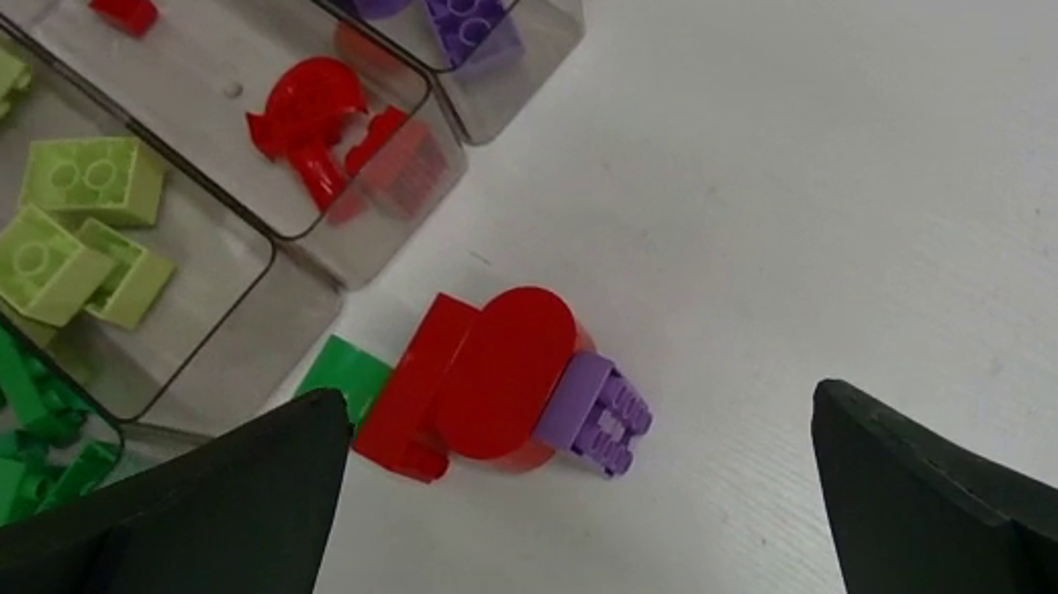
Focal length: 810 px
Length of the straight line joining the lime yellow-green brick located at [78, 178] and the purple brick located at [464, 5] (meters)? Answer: 0.174 meters
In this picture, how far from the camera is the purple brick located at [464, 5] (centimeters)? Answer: 34.7 centimeters
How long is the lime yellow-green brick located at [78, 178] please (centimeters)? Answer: 5.4 centimeters
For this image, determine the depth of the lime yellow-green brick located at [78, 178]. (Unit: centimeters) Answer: 32.7 centimeters
